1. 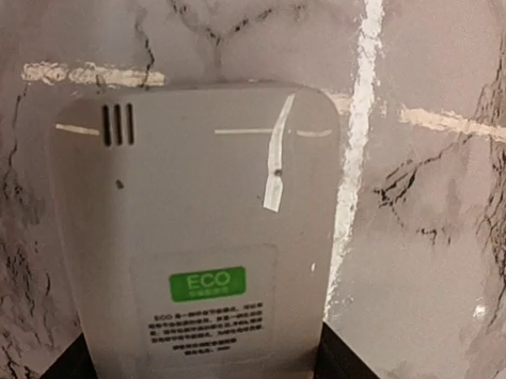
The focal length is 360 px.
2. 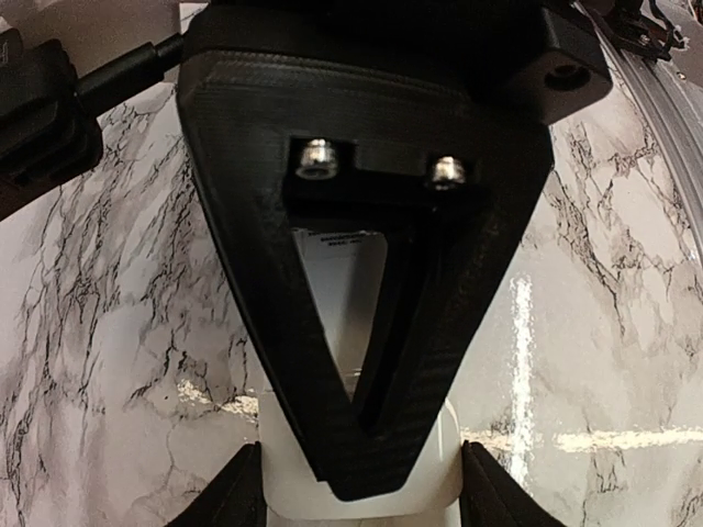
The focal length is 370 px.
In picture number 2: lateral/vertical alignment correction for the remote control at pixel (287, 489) I'd say 1.9 centimetres left and 0.0 centimetres down.
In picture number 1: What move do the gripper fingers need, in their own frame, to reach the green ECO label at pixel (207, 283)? Shift 0.0 centimetres left, 3.7 centimetres up and 1.4 centimetres back.
